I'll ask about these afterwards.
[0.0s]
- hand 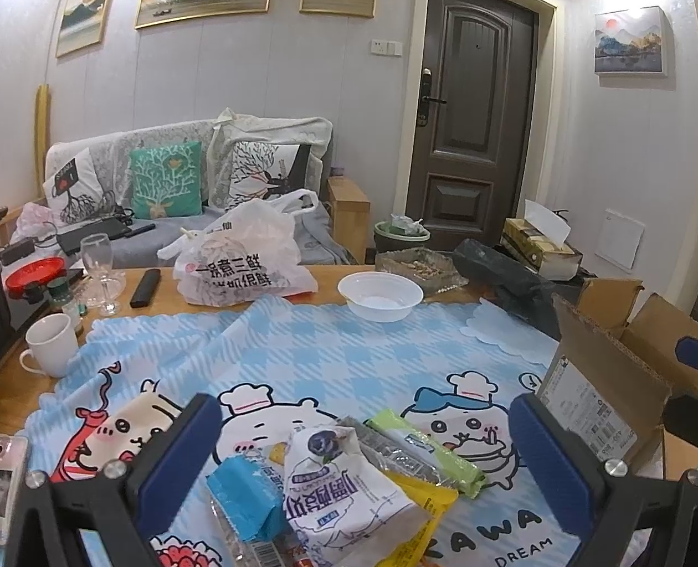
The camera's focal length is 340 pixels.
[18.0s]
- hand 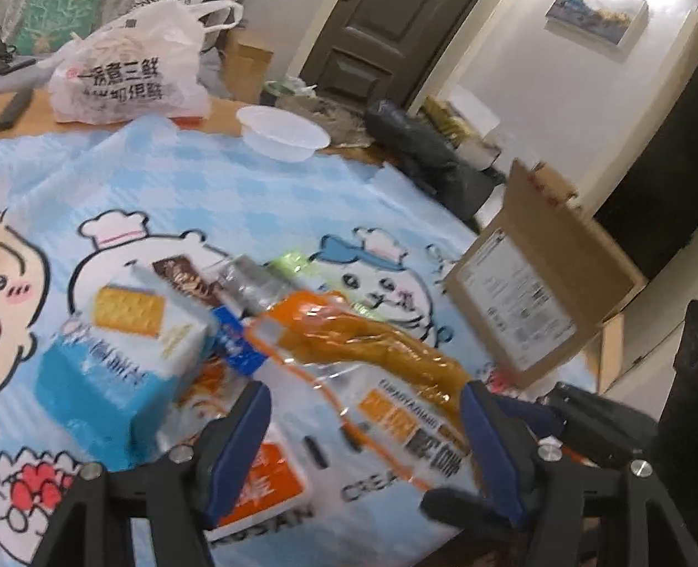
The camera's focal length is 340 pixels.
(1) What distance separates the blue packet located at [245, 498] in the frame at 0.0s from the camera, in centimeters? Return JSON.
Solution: {"result_cm": 20.4}
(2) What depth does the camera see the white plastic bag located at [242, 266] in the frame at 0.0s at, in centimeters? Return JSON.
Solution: {"result_cm": 50.6}
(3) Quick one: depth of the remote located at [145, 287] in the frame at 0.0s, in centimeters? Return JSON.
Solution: {"result_cm": 57.8}
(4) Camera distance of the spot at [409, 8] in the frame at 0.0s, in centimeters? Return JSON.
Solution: {"result_cm": 144.7}
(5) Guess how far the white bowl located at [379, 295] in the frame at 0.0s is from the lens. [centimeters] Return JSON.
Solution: {"result_cm": 60.6}
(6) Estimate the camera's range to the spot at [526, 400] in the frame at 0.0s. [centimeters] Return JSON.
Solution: {"result_cm": 9.7}
